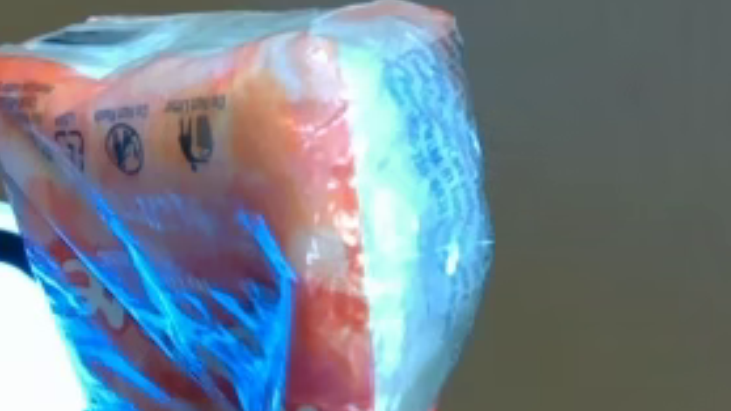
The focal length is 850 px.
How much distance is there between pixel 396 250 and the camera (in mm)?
75

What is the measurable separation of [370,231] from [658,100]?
5.92 inches

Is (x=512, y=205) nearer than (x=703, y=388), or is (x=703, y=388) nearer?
(x=512, y=205)

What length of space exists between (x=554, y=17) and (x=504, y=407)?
126 mm

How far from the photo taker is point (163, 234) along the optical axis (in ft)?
0.262

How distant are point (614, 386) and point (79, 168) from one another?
0.678ft

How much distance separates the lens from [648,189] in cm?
21.7

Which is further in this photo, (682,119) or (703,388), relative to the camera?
(703,388)

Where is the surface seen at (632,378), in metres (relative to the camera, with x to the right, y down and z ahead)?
(0.076, 0.049, 0.252)

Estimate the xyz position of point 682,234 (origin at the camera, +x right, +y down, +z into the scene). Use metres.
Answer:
(0.081, 0.007, 0.223)

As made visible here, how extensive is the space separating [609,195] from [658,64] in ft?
0.122

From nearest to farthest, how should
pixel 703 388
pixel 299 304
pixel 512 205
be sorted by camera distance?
1. pixel 299 304
2. pixel 512 205
3. pixel 703 388

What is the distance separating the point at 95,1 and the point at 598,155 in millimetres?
132

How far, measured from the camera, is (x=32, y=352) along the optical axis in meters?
0.162

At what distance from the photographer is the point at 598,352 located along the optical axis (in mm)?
248

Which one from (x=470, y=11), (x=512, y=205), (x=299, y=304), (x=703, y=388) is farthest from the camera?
(x=703, y=388)

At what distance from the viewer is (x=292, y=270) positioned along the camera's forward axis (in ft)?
0.234

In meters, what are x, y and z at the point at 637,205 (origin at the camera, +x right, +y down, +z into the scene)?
(0.069, 0.000, 0.220)

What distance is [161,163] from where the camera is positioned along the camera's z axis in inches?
3.03

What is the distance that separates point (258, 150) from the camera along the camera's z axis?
0.070m

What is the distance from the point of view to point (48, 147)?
84 millimetres

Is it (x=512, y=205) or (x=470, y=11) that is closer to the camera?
(x=470, y=11)
